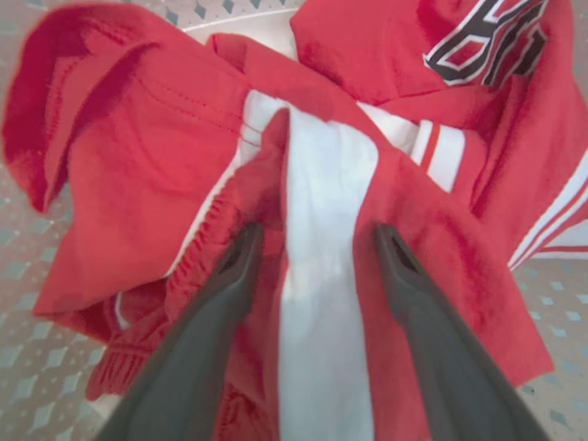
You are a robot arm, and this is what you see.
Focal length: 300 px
> quick check: the point at (372, 181) or the clothing seen at (146, 154) closer to cam?
the point at (372, 181)
> 10 in: is the point at (27, 291) farther than that from the camera? True or false?
false
> How far does the point at (383, 151) lie from the point of view of this shot?
4.0 in
> Compute the depth of the point at (89, 266) in camera coordinates.
4.5 in
> I need to know: is the point at (146, 103) over 8 in from the camera? True or false?
false
> Given 2 in, is the point at (32, 226) nearer the camera than that? True or false?
false
> Depth estimate for the point at (495, 202), please.
3.9 in
> What is the distance between the clothing seen at (146, 154) and the point at (146, 103), measured point to point?
0.7 in
